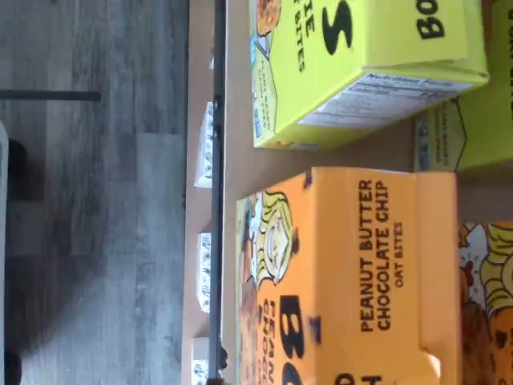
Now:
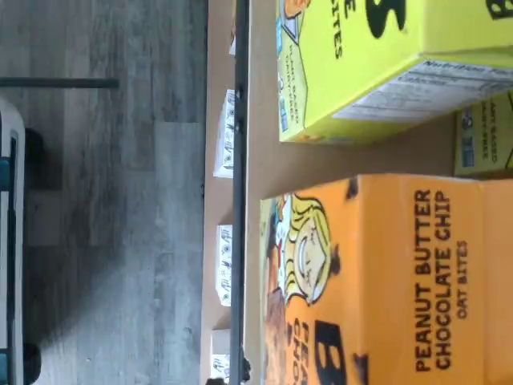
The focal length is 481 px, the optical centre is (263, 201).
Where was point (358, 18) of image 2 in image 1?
[317, 37]
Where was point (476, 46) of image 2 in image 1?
[408, 61]
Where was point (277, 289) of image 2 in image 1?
[250, 277]
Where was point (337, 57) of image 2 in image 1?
[301, 71]
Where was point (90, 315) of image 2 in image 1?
[71, 325]
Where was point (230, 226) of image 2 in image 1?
[210, 233]
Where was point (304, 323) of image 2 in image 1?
[271, 301]
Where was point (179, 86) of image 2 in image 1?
[161, 98]
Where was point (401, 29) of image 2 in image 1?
[349, 47]
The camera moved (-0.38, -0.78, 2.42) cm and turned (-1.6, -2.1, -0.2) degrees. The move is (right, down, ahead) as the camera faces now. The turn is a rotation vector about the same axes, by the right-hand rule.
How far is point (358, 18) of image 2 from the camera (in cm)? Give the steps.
In image 1: (317, 37)
Lens distortion: small
Corrected for the turn = (317, 37) rotated by (1.6, 2.1, 0.2) degrees = (336, 21)
Shift in x = 336 - 358 = -22 px
Pixels from centre = 336 - 263 = 73 px
Depth = (focal length · move right - pixels from centre · move ahead) / shift = (481 · (-0.38) - 73 · 2.42) / (-22) = (-182.78 - 176.66) / (-22) = -359.44 / (-22) = 16.3 cm
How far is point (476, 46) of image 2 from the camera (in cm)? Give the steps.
In image 1: (408, 61)
Lens distortion: small
Corrected for the turn = (408, 61) rotated by (1.6, 2.1, 0.2) degrees = (429, 45)
Shift in x = 429 - 476 = -47 px
Pixels from centre = 429 - 263 = 166 px
Depth = (focal length · move right - pixels from centre · move ahead) / shift = (481 · (-0.38) - 166 · 2.42) / (-47) = (-182.78 - 401.72) / (-47) = -584.5 / (-47) = 12.4 cm
